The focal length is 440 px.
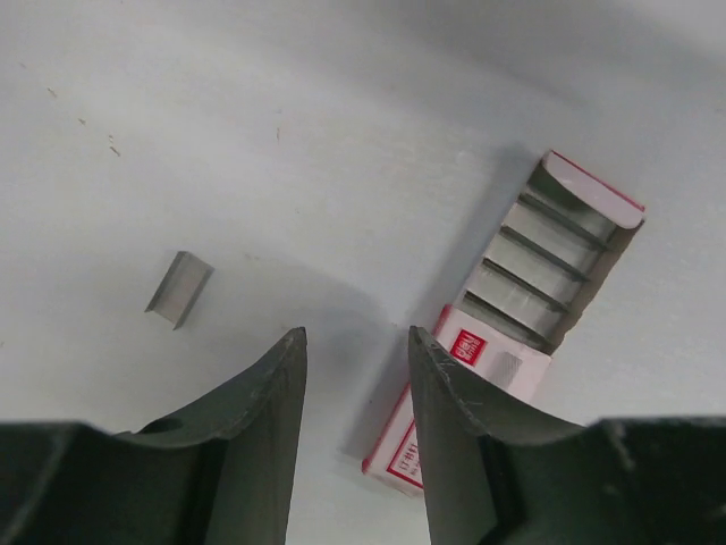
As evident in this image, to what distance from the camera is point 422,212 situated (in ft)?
0.529

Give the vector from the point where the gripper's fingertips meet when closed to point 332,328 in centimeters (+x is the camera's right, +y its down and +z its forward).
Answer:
(-1.1, 0.2, 1.7)

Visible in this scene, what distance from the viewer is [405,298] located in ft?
0.537

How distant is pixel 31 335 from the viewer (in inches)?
6.80

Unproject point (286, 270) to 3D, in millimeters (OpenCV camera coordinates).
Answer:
(-30, -2, 165)

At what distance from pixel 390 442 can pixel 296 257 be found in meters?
0.076

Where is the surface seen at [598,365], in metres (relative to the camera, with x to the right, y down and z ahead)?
(0.086, 0.033, 0.163)

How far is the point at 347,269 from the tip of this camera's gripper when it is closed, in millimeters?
25

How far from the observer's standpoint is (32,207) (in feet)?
0.555

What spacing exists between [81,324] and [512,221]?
169 mm

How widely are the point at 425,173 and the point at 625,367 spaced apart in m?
0.103

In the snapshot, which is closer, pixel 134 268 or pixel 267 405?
pixel 267 405

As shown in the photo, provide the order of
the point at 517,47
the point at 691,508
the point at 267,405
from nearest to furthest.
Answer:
the point at 691,508 < the point at 267,405 < the point at 517,47

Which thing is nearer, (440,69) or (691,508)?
(691,508)

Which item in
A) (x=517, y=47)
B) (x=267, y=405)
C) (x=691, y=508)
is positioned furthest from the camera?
(x=517, y=47)

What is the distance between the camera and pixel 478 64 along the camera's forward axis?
157 millimetres

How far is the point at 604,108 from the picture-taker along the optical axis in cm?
15.6

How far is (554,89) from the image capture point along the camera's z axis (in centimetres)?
15.6

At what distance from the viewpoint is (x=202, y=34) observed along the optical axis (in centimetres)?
16.1

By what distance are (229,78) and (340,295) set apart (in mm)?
89

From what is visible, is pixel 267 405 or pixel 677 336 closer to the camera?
pixel 267 405

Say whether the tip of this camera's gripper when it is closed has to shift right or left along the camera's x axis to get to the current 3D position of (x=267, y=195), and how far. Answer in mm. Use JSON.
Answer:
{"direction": "left", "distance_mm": 35}

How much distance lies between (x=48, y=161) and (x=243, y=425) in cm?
15.7

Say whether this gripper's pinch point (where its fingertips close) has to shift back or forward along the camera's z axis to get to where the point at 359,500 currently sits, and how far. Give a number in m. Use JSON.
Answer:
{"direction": "forward", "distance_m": 0.021}

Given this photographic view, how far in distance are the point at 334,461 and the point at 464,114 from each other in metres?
0.138

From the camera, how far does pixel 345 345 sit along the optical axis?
166 millimetres

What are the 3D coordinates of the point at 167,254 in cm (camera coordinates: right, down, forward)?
(-7.6, -0.8, 16.7)
